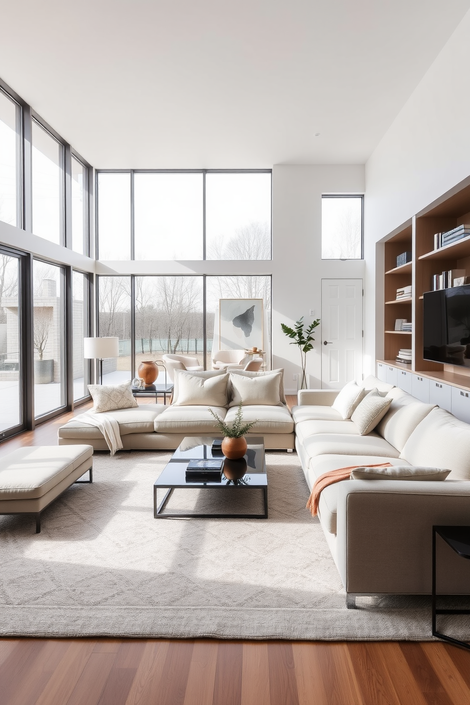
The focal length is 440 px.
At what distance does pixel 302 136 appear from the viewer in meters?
6.34

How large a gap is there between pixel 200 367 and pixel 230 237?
8.03 feet

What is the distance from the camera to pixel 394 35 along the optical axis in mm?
4047

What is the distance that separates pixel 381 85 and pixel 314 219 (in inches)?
108

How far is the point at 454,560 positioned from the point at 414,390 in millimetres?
3164

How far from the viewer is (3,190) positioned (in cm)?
485

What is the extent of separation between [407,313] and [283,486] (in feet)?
13.1

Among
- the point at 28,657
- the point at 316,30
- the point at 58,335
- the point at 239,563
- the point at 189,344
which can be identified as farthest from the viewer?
the point at 189,344

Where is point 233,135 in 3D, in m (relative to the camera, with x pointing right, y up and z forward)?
(-0.02, 3.12, 6.28)

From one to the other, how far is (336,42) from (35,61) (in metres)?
3.01

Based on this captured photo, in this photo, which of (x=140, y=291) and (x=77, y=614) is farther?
(x=140, y=291)

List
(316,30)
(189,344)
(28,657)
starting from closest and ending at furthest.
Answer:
(28,657) < (316,30) < (189,344)

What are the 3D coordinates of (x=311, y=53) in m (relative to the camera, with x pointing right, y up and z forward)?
(0.76, 2.97, 4.34)

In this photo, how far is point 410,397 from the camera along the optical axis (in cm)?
370

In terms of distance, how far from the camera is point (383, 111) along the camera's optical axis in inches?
217

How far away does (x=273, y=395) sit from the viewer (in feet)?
16.0

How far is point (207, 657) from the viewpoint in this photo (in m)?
1.74

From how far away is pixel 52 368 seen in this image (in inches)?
244

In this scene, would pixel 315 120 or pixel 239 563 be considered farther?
pixel 315 120

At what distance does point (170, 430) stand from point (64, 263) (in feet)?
11.4

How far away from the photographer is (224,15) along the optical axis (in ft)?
12.4

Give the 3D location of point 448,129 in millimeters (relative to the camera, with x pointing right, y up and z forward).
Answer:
(1933, 2018, 3943)
